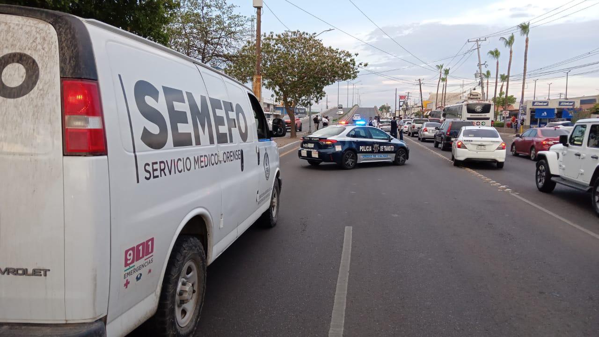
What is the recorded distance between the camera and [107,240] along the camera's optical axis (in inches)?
93.0

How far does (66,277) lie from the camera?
2.28 metres

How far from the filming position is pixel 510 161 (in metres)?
19.1

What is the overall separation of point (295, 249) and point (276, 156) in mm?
1717

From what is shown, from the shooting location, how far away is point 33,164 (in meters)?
2.26

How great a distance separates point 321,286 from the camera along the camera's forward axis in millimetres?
4641

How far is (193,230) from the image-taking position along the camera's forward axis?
3699 mm

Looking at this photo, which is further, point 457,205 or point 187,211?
point 457,205

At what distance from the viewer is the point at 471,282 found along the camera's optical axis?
4.79m

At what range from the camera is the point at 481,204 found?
9.13 metres

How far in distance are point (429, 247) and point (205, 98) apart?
3.74 meters

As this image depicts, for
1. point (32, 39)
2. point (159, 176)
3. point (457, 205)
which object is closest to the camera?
point (32, 39)

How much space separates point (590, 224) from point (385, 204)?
3.50 m

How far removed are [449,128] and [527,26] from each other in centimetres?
3224

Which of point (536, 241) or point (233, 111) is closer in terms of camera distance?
point (233, 111)

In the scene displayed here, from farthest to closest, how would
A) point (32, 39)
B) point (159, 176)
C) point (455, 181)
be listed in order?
point (455, 181) > point (159, 176) > point (32, 39)

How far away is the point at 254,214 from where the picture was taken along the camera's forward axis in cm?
550

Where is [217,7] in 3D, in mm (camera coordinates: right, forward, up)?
(-3761, 20562, 7361)

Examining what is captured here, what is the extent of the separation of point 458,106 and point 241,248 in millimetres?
37405

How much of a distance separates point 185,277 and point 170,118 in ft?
3.95

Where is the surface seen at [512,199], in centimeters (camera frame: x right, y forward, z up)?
(464, 980, -68)

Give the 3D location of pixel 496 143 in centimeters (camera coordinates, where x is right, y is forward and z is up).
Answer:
(690, 1571, 88)

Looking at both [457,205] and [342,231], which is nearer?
[342,231]
